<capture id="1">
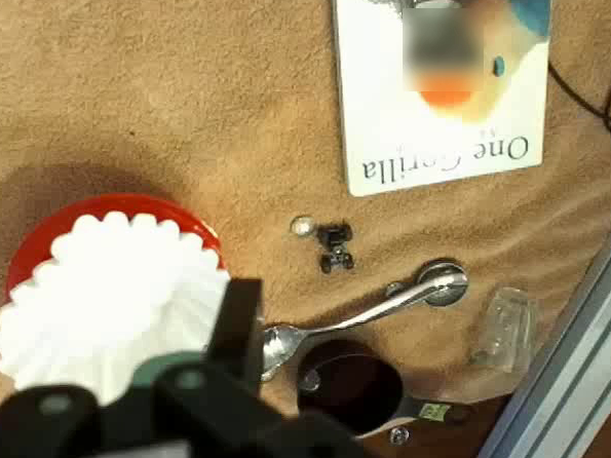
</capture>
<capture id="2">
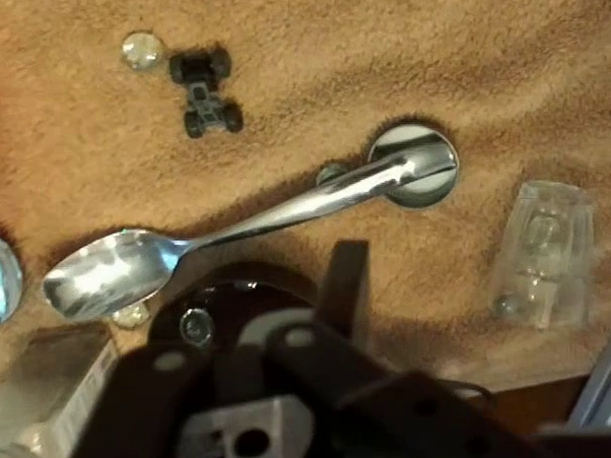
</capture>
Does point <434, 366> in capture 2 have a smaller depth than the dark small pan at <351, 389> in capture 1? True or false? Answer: True.
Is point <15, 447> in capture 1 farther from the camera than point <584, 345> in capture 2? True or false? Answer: False.
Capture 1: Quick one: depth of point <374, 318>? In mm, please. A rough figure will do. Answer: 621 mm.
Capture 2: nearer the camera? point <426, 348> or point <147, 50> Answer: Point <147, 50>.
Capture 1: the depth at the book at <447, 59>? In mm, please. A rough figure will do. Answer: 539 mm.
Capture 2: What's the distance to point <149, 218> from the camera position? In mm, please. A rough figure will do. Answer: 371 mm.
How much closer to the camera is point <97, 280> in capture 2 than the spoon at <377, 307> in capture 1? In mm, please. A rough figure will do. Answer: 245 mm.
